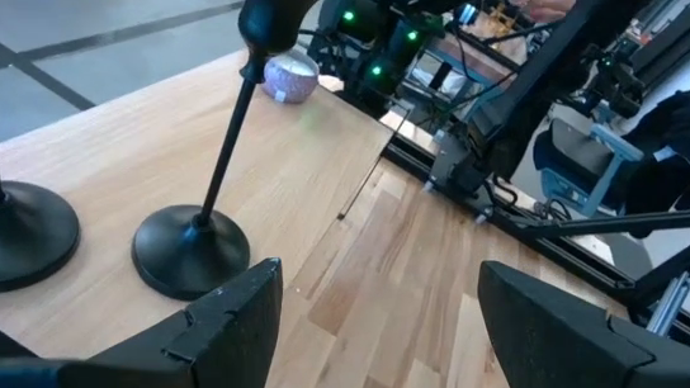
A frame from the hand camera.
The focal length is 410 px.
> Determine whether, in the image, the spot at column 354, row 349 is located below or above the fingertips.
below
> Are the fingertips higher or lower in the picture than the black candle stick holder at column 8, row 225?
lower
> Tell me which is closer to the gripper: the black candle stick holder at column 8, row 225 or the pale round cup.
black candle stick holder
